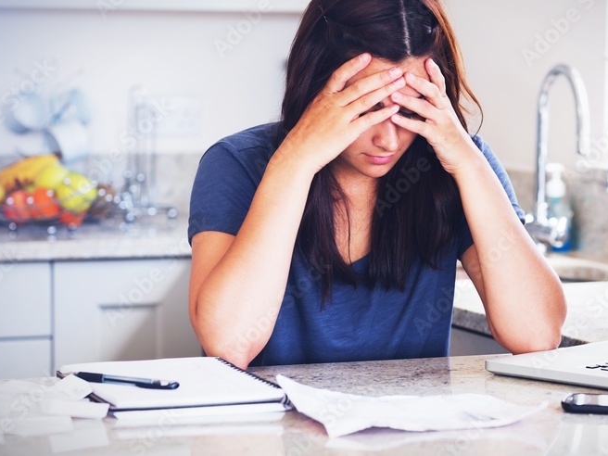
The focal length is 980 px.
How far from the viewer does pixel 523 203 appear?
2.74 meters

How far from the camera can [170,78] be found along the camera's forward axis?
114 inches

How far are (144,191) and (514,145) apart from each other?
1.10 m

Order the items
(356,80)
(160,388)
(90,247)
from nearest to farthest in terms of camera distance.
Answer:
(160,388)
(356,80)
(90,247)

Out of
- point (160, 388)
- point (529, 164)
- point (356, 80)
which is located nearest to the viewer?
point (160, 388)

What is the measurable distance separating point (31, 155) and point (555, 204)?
1456 mm

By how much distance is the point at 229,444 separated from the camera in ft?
2.95

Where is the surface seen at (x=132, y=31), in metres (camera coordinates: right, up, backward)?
(-0.50, 0.57, -2.87)

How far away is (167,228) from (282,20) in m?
0.77

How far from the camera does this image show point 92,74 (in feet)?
9.41

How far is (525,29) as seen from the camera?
8.75 feet

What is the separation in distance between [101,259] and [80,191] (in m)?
0.27

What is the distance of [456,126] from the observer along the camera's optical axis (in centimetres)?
134

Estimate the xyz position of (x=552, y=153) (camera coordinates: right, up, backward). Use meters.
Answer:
(0.67, 0.20, -2.59)

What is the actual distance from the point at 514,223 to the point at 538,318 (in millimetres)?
137

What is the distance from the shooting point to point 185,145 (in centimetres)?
295

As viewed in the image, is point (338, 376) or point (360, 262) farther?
point (360, 262)

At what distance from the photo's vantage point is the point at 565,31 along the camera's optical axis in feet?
8.21

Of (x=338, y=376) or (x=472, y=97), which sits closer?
(x=338, y=376)

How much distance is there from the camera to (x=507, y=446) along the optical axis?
34.9 inches

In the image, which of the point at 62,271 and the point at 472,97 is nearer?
the point at 472,97

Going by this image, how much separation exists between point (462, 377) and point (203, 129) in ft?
6.22

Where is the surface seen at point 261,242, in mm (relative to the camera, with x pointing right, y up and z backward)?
(-55, -19, -1292)
